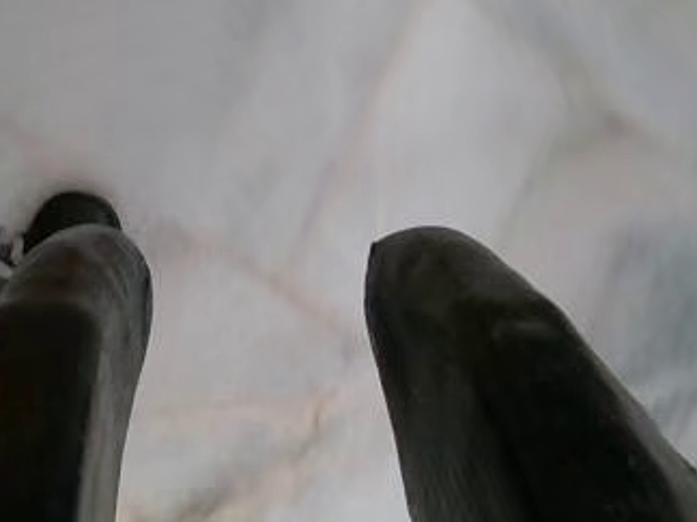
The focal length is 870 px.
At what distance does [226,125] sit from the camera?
0.623 metres

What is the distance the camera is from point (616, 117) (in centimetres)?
70.9

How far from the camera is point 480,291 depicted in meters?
0.081

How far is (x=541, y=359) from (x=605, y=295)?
685 mm

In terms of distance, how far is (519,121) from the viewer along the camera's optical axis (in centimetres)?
68.7

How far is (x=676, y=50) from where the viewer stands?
717mm

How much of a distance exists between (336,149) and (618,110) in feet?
0.750

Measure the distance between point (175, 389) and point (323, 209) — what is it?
0.174 meters

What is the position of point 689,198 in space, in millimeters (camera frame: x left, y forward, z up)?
(-268, 738, 51)

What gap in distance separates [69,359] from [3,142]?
0.566 m

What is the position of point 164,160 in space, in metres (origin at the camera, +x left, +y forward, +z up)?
(0.134, 0.614, 0.073)

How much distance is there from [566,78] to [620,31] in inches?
2.26

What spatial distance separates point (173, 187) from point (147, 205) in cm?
2.3

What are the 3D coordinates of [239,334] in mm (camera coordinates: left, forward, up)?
(83, 650, -55)

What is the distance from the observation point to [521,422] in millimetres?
66

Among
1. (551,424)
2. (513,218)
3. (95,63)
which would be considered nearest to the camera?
(551,424)

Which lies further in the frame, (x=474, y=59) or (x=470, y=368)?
(x=474, y=59)

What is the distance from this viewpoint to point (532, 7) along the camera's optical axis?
677 mm

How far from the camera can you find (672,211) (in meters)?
0.735

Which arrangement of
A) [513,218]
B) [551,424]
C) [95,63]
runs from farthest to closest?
[513,218], [95,63], [551,424]

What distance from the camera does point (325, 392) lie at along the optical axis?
67.5 centimetres
